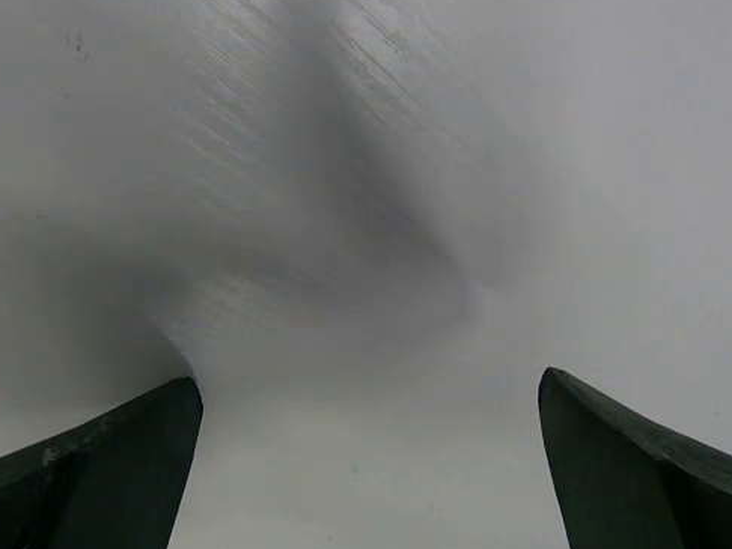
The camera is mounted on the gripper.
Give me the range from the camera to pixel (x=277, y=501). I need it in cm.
~18.1cm
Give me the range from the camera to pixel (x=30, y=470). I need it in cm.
~8.7cm
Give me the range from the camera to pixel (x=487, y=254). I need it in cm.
~15.9cm
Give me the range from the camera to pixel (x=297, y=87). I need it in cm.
~12.1cm
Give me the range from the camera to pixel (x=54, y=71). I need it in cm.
~10.5cm
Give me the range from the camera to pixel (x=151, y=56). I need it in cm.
~10.9cm
